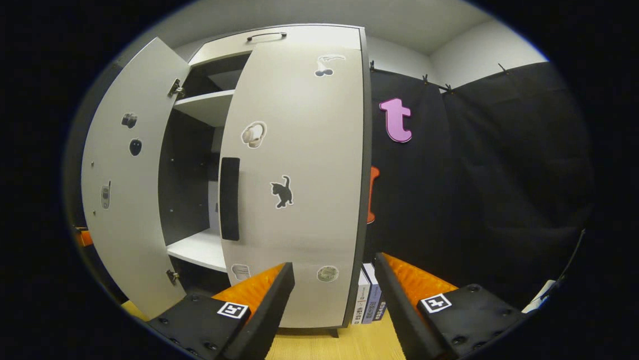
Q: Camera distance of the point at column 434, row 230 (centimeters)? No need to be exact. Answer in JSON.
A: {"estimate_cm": 81}
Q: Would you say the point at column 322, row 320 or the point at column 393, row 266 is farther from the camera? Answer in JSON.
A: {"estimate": "point at column 322, row 320"}
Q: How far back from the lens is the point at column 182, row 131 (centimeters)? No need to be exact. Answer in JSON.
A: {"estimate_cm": 41}
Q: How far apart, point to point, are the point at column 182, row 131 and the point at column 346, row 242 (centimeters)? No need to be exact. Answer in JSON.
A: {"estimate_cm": 57}
